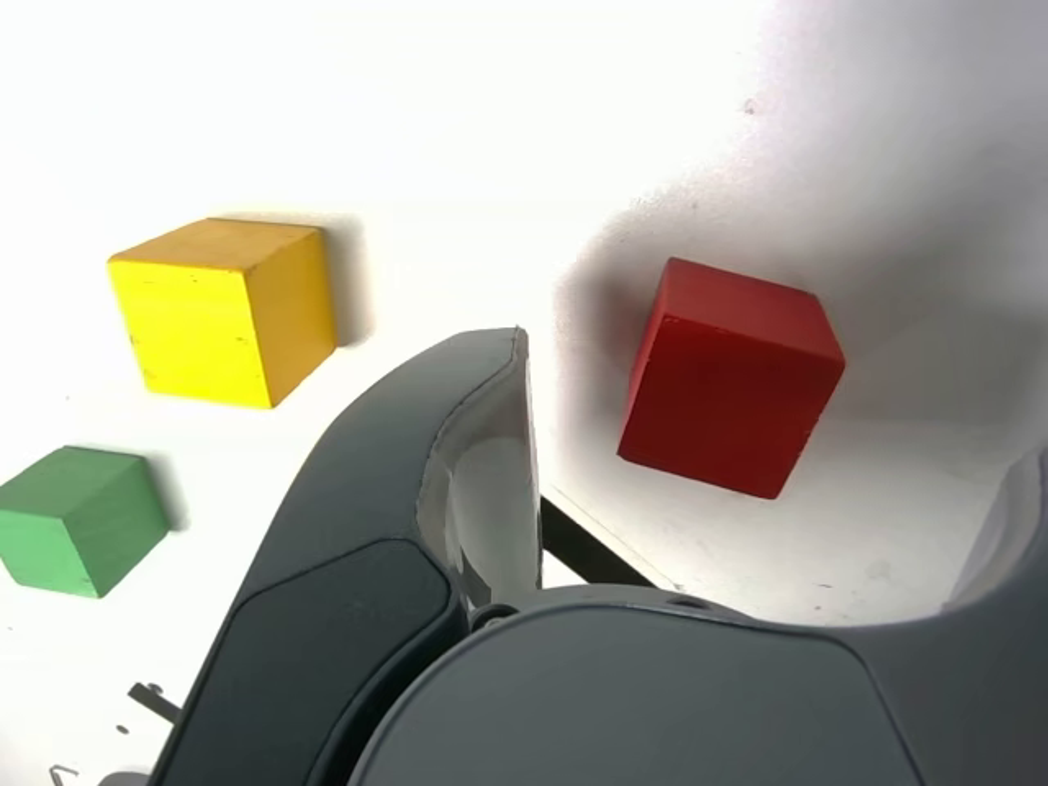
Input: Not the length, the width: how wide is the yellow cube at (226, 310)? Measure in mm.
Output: 56mm
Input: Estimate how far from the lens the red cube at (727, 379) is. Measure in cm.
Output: 14.0cm
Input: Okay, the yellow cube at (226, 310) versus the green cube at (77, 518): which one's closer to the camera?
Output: the yellow cube
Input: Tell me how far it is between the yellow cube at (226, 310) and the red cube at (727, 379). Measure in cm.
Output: 12.3cm
